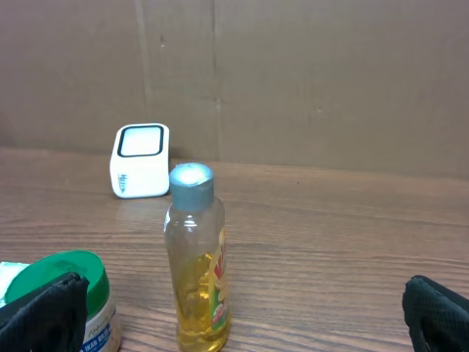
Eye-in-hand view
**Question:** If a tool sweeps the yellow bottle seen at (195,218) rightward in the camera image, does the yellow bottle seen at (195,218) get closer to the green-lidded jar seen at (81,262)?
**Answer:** no

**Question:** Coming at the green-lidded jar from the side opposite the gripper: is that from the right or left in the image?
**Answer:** left

